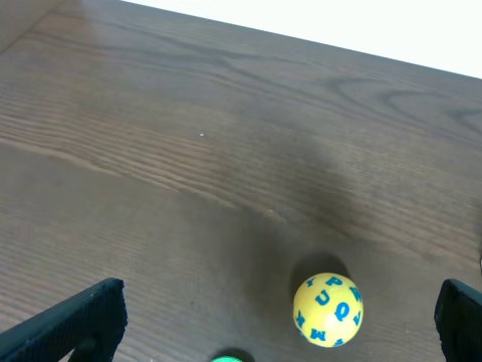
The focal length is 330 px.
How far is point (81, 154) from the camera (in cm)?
42.5
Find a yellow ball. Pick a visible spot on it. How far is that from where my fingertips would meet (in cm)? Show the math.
Where the fingertips would meet: at (273, 297), depth ~ 9.5 cm
Yellow ball: at (328, 302), depth ~ 28.1 cm
Forward = object depth - fingertip depth = 28.1 - 9.5 = 18.6 cm
Right of the fingertips ~ 4.6 cm
Down from the fingertips ~ 7.0 cm
Distance = sqrt(forward**2 + right**2 + down**2) = sqrt(18.6**2 + 4.6**2 + 7.0**2) = 20.4 cm
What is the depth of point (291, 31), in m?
0.567
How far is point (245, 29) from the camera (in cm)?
58.1
